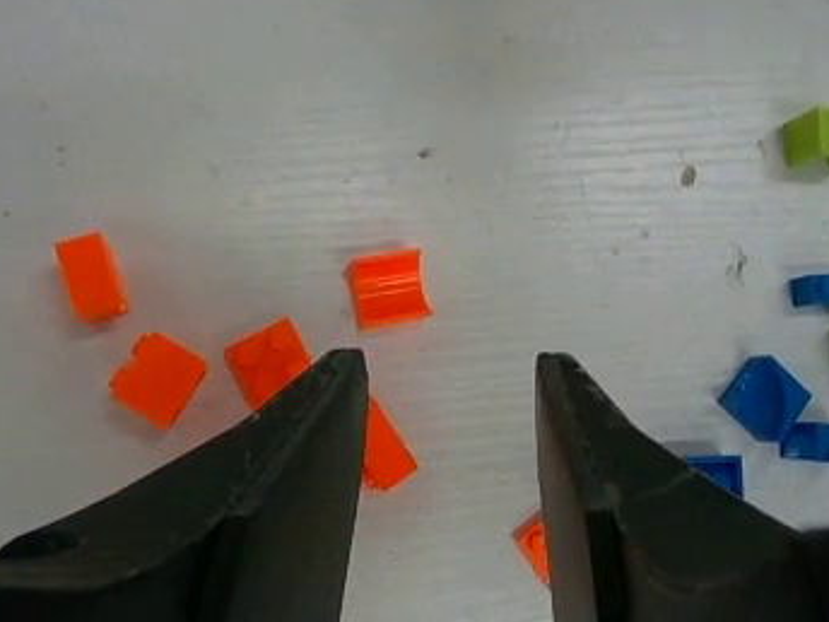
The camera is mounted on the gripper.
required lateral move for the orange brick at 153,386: left
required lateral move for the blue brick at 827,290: right
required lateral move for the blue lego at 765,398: right
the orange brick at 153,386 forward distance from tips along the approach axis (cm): 2.0
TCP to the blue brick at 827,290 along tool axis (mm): 67
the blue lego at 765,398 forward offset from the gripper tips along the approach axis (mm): 43
